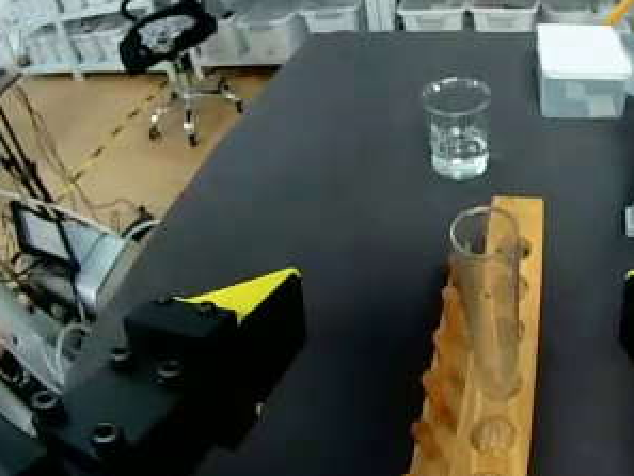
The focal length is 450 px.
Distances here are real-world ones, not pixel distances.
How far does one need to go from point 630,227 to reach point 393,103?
0.33m

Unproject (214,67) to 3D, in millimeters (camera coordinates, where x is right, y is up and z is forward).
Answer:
(-657, 958, 2532)

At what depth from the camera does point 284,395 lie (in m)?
0.33

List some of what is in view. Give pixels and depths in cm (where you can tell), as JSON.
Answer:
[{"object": "wooden rack", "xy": [474, 474], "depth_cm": 18.3}, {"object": "clear glass test tube", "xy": [485, 299]}]

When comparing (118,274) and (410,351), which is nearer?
(410,351)

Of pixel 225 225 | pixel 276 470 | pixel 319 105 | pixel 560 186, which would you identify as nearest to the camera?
pixel 276 470

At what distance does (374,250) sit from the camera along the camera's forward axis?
1.314ft

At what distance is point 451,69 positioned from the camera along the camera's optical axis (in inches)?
22.43

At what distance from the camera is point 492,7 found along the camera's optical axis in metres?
1.72

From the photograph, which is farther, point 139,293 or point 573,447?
point 139,293

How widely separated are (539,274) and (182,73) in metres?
2.23

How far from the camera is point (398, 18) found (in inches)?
72.88

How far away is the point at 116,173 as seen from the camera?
80.65 inches

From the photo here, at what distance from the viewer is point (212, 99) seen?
2.29m

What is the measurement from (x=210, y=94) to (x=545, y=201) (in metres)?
2.08

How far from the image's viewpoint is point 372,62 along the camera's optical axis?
63.2 cm

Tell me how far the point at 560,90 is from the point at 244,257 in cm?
38.0

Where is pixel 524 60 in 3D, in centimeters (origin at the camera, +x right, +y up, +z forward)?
(28.5, 24.5, 54.5)
